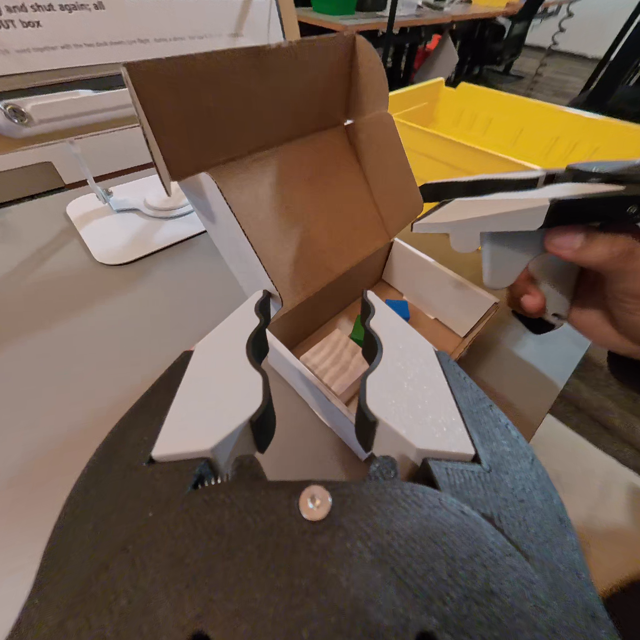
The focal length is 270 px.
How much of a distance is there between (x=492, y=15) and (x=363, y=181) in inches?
146.12

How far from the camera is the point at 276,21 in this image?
260 mm

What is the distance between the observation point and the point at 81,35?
0.18m

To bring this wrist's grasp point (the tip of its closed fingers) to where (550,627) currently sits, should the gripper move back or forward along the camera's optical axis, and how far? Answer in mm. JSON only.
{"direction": "back", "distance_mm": 115}

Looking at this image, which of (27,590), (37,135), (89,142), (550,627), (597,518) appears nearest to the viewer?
(550,627)

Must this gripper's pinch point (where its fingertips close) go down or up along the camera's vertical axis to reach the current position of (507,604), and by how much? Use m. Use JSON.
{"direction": "down", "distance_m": 0.056}

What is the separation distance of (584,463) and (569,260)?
0.24 meters

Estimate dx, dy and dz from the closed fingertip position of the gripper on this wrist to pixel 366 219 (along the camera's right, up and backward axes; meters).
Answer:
(0.039, 0.071, -0.076)

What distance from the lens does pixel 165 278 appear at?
0.938 ft

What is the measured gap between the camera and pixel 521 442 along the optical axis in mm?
65

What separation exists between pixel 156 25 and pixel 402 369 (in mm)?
312

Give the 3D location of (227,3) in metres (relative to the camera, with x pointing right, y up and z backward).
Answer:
(-0.079, 0.272, -0.231)

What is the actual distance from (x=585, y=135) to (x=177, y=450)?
1.756ft

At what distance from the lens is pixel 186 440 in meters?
0.07

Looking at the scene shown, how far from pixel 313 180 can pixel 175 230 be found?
0.22 m

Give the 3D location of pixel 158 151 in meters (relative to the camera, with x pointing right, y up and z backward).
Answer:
(-0.077, 0.081, -0.129)

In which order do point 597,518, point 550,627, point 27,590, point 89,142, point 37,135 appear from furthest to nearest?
point 89,142, point 597,518, point 37,135, point 27,590, point 550,627

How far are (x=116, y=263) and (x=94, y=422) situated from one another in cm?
17.4

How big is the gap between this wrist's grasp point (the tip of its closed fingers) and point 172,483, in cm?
11.2

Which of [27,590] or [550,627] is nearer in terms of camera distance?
[550,627]

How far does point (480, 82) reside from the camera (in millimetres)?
3148

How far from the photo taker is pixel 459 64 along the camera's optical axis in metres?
3.01

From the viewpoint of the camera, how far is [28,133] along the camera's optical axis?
0.18 metres

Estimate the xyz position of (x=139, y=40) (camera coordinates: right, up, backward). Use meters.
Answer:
(-0.137, 0.211, -0.203)

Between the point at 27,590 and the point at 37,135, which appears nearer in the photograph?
the point at 27,590

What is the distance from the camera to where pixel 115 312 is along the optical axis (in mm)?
257
